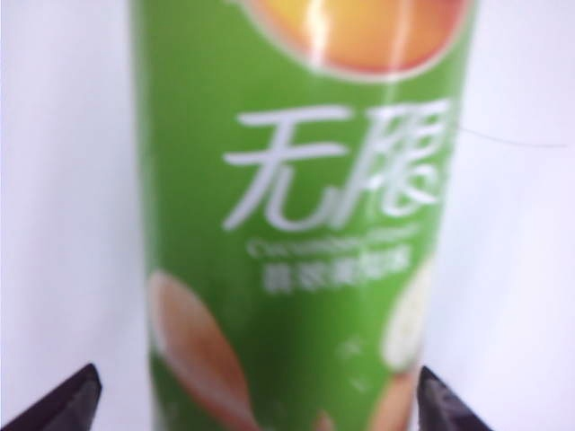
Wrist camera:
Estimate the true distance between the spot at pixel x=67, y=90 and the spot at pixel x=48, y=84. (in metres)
0.006
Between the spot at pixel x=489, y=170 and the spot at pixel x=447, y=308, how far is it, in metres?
0.051
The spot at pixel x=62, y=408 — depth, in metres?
0.081
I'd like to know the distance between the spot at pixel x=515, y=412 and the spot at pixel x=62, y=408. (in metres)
0.160
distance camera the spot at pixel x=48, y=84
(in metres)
0.125
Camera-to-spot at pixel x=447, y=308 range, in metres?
0.148
